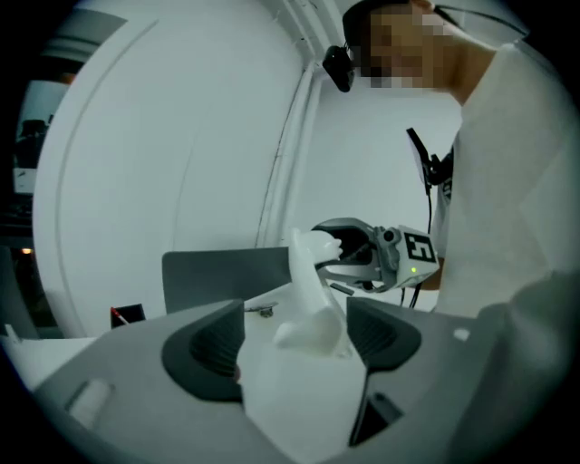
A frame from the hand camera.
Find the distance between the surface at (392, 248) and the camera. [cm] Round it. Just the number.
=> 18
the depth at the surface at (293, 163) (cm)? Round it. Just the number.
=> 103
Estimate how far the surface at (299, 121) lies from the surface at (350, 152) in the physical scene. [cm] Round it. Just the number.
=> 51
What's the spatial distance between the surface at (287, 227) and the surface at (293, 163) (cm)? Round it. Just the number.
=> 51
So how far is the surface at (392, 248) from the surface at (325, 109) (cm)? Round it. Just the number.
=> 159
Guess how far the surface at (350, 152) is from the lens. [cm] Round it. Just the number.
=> 95
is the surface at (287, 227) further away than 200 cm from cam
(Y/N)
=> N.
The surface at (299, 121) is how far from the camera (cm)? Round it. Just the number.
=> 99
